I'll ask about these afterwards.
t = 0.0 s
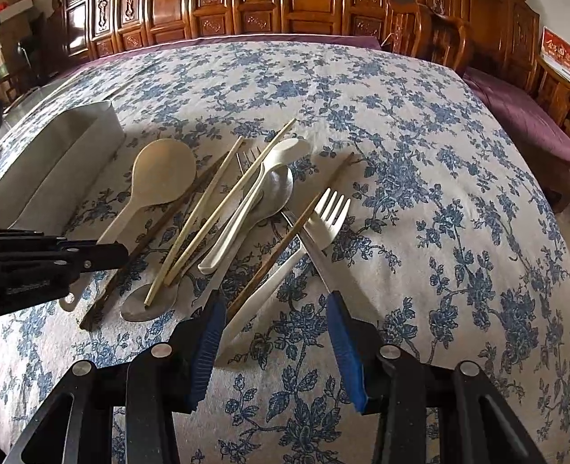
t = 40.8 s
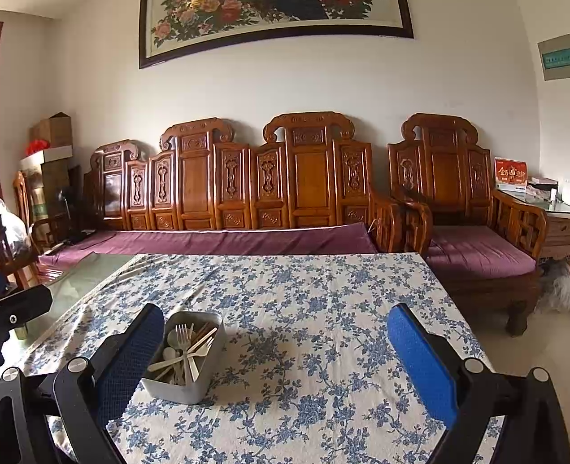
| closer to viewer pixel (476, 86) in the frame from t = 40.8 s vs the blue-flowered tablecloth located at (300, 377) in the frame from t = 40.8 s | The blue-flowered tablecloth located at (300, 377) in the frame from t = 40.8 s |
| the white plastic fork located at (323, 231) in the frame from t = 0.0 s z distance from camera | 0.199 meters |
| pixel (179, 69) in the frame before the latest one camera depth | 0.438 meters |
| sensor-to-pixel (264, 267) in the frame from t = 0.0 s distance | 0.186 meters |
